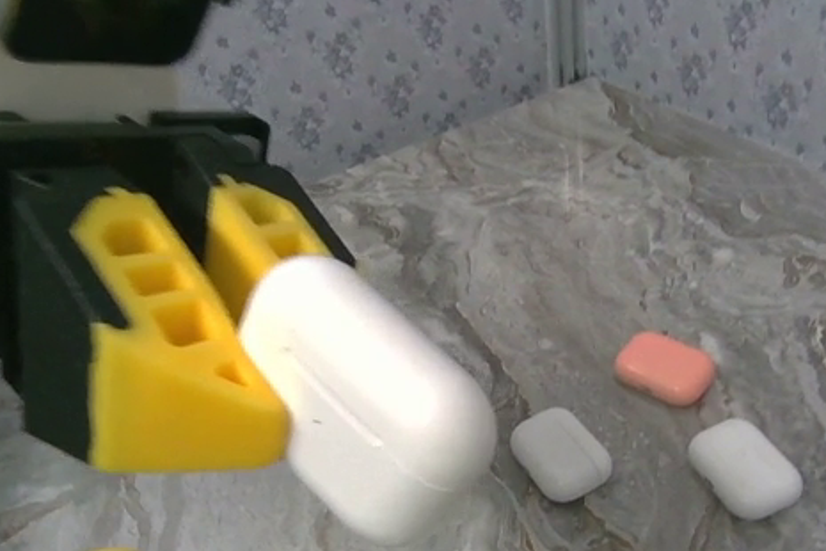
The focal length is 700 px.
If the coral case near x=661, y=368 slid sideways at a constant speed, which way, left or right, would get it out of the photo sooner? right
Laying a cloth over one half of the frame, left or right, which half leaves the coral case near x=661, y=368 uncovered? left
